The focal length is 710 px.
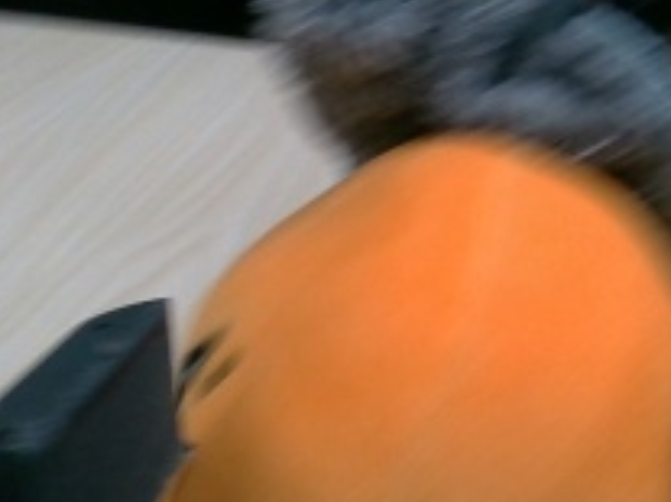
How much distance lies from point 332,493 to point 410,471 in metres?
0.011

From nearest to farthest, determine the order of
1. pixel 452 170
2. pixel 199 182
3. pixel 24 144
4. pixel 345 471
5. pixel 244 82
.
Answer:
1. pixel 345 471
2. pixel 452 170
3. pixel 199 182
4. pixel 24 144
5. pixel 244 82

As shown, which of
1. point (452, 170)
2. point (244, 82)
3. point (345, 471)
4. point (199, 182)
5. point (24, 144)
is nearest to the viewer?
point (345, 471)

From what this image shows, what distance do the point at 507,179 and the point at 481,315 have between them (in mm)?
29

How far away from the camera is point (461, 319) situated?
4.05 inches

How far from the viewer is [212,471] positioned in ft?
0.328

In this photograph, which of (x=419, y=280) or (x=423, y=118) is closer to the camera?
(x=419, y=280)

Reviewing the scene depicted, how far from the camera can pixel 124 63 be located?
476mm

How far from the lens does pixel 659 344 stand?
10.0 cm

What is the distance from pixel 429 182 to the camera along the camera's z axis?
0.122 meters

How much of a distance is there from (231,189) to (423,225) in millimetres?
240

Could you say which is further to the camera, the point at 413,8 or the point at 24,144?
the point at 24,144

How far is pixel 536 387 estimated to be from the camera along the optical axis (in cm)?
10.2

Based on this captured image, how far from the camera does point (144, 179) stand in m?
0.355

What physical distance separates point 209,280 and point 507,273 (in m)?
0.197

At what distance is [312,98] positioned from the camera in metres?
0.148

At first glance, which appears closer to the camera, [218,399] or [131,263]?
[218,399]

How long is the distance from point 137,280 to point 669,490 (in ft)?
0.779

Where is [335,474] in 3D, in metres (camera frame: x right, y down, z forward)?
(0.000, 0.032, 0.099)

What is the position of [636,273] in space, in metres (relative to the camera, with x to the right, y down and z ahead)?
(0.052, 0.004, 0.117)

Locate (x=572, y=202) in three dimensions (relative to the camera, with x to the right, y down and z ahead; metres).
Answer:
(0.041, -0.008, 0.120)

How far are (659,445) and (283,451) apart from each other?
0.177ft

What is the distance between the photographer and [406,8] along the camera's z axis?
13.4 centimetres
